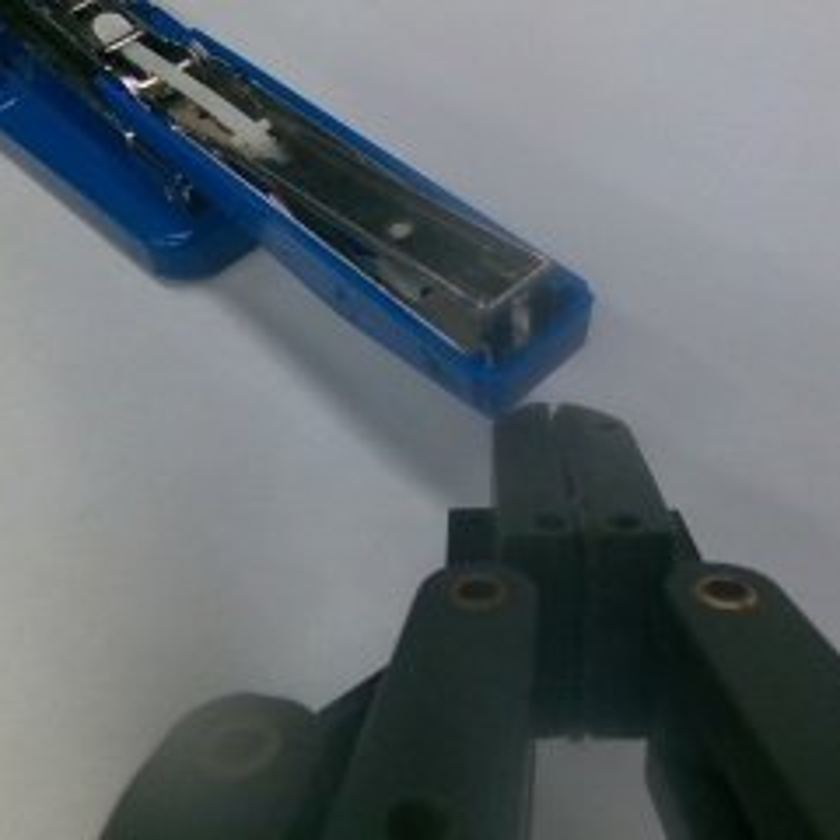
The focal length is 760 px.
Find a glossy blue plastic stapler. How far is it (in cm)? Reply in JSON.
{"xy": [194, 159], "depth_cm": 14.2}
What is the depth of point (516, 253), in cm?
11.5
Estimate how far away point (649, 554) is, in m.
0.078
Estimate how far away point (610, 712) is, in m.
0.080
